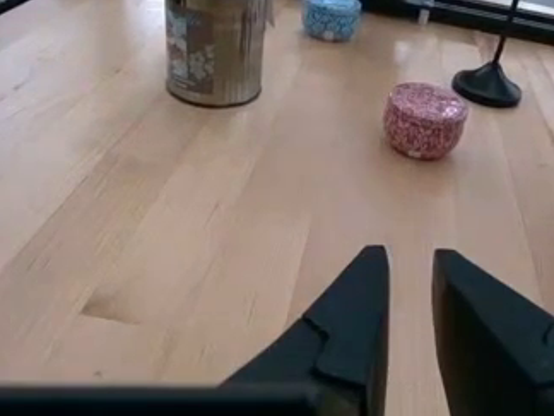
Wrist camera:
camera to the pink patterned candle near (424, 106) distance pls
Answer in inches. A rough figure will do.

About 16in.

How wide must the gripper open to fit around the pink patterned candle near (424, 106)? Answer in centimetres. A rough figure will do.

About 6cm.

